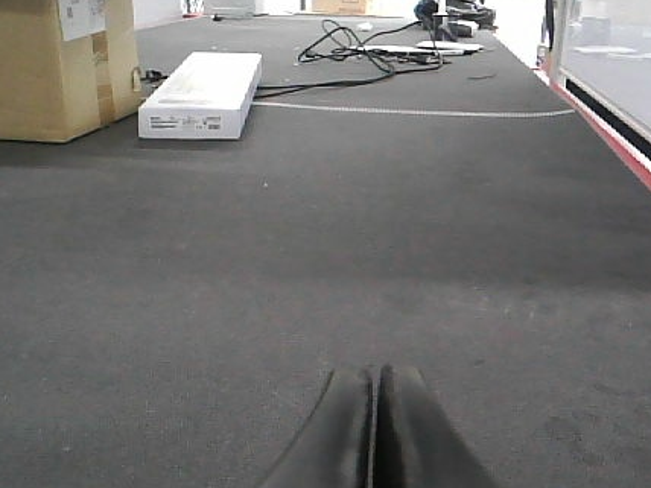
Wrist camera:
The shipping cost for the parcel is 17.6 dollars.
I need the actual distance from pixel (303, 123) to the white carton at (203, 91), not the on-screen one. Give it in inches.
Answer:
6.2
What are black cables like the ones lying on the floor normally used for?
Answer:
Carrying power or data
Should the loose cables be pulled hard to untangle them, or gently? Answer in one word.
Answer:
Gently
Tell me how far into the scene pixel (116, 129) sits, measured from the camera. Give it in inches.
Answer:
43.8
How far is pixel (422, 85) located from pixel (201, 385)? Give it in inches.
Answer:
46.6
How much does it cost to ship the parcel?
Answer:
Shipping the parcel costs 17.6 dollars.
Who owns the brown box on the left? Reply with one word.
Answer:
Unknown
